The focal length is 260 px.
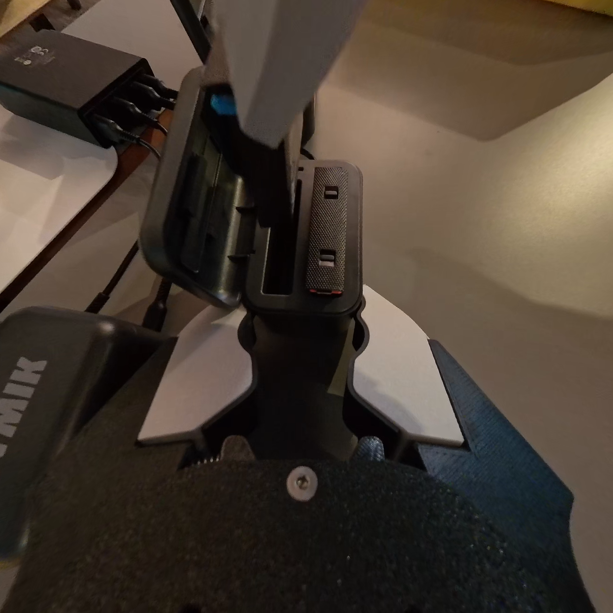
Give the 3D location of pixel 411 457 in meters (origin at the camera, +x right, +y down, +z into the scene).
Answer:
(0.025, 0.036, 0.062)

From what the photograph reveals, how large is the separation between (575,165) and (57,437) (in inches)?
11.84

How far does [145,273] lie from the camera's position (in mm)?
162

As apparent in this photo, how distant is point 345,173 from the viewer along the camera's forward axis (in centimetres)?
11.2

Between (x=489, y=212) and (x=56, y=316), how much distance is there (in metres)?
0.225

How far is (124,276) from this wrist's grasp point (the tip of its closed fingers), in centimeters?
11.5

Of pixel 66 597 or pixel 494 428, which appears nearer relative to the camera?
pixel 66 597

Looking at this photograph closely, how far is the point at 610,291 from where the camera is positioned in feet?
0.471

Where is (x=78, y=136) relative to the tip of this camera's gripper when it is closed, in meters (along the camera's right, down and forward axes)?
(-0.165, -0.114, 0.044)

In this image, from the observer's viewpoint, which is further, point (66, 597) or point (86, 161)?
point (86, 161)

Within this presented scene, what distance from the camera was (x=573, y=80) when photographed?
19.2 cm

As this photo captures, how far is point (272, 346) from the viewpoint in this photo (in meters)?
0.143

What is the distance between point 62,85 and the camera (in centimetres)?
17.4

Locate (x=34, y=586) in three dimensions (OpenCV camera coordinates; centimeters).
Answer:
(-4.2, 4.4, 4.0)

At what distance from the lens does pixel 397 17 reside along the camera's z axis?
0.224m

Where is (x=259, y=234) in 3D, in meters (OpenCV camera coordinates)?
(-0.019, -0.030, 0.107)

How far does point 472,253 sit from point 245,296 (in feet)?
0.452

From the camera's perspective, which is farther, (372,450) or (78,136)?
(78,136)

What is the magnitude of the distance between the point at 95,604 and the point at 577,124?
0.311 m

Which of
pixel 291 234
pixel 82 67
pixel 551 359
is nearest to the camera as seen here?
pixel 291 234

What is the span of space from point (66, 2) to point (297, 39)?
2690 millimetres

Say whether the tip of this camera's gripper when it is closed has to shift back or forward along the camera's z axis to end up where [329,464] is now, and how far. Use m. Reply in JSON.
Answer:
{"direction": "back", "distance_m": 0.091}

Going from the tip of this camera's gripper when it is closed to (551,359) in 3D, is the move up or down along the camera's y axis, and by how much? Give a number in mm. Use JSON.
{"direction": "down", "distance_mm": 37}

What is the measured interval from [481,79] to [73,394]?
0.313 meters

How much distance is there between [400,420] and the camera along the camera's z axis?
2.54 inches

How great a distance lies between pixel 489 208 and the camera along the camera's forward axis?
163 mm

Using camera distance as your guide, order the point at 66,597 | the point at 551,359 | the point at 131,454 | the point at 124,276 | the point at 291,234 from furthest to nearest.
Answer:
the point at 124,276
the point at 551,359
the point at 291,234
the point at 131,454
the point at 66,597
